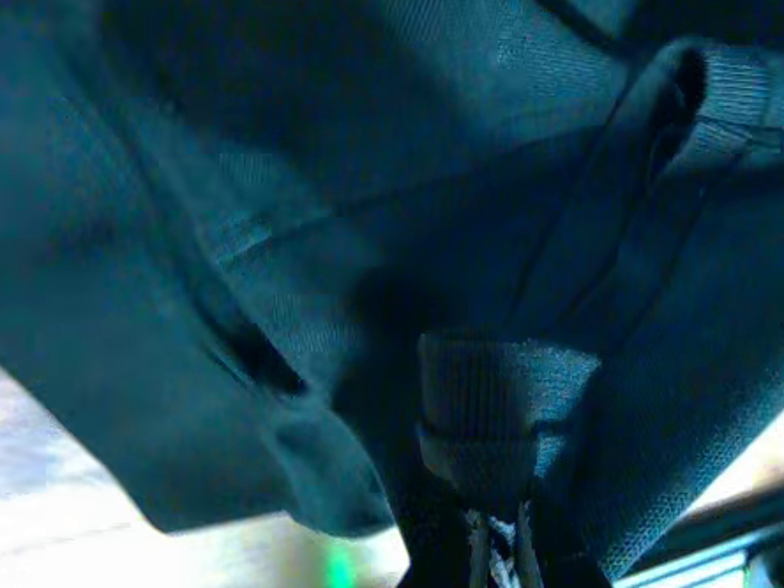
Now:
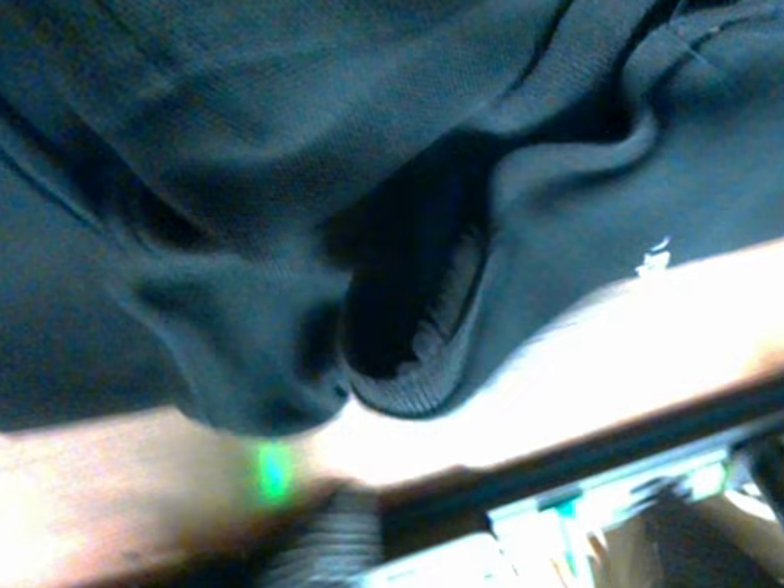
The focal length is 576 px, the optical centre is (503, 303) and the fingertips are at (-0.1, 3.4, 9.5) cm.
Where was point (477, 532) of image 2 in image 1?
out of view
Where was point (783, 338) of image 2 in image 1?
out of view
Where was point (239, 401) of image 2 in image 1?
[331, 511]
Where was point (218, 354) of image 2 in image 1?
[320, 478]
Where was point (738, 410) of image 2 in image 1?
[750, 518]
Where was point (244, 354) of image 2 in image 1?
[337, 477]
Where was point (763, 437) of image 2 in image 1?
[776, 544]
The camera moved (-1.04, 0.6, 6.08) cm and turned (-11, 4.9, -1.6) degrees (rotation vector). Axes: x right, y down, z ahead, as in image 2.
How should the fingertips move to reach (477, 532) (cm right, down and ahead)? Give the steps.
Match in image 1: out of view, so can't triangulate
Depth ≈ 26.6 cm
Right of the camera = (x - centre x) × depth / focal length = (477 - 503) × 26.6 / 576 = -1.2 cm
Down from the camera = (y - centre y) × depth / focal length = (532 - 303) × 26.6 / 576 = 10.6 cm
Offset = (right, down, depth) - fingertips = (-1.2, 10.6, 26.6) - (-0.1, 3.4, 9.5) = (-1.1, 7.2, 17.1) cm
Is that point where the fingertips would close? no
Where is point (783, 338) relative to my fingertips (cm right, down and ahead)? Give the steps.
Match in image 1: out of view, so can't triangulate
Depth ≈ 26.9 cm
Right of the camera = (x - centre x) × depth / focal length = (783 - 503) × 26.9 / 576 = 13.1 cm
Down from the camera = (y - centre y) × depth / focal length = (338 - 303) × 26.9 / 576 = 1.6 cm
Offset = (right, down, depth) - fingertips = (13.1, 1.6, 26.9) - (-0.1, 3.4, 9.5) = (13.2, -1.8, 17.4) cm
Is that point where the fingertips would close? no
